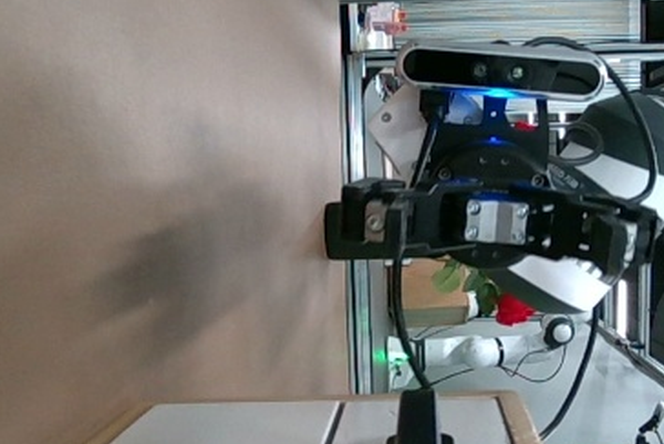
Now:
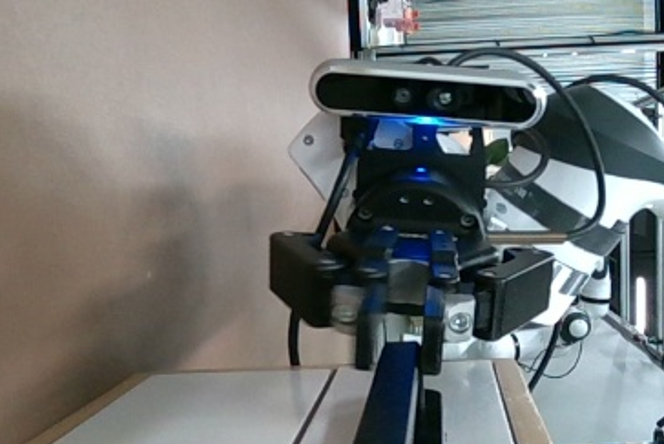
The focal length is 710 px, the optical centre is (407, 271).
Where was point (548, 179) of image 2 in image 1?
moved
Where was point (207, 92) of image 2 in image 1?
[208, 110]
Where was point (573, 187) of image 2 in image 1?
moved
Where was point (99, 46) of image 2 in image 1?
[107, 73]
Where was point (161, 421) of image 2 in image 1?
out of view
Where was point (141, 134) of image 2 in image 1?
[146, 158]
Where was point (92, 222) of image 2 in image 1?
[99, 251]
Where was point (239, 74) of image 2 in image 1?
[238, 89]
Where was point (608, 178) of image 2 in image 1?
moved
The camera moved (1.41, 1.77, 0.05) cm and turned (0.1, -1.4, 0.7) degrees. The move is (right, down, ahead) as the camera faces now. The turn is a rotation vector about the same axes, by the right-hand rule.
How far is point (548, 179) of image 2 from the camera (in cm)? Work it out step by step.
In image 1: it moved, so can't triangulate
Depth: about 50.9 cm
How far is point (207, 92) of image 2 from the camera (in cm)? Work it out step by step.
In image 1: (208, 110)
Lens distortion: small
Corrected for the turn = (208, 110) rotated by (-0.1, 1.4, -0.7) degrees = (225, 115)
Shift in y = 115 - 92 = 23 px
Pixels from centre = 115 - 271 = -156 px
Depth = (focal length * move down - pixels from centre * move ahead) / shift = (710 * 1.77 - (-156) * 0.05) / 23 = (1256.7 - (-7.8)) / 23 = 1264.5 / 23 = 55.0 cm
